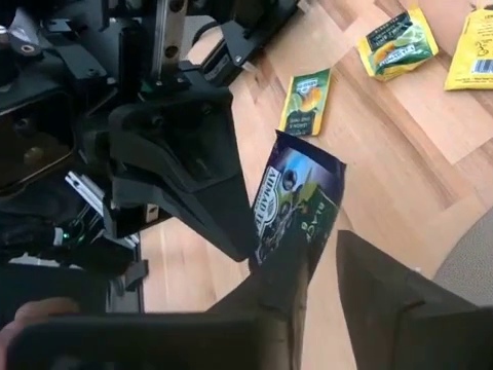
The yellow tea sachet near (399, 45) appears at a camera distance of 303 mm.
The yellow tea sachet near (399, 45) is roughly 66 mm across.
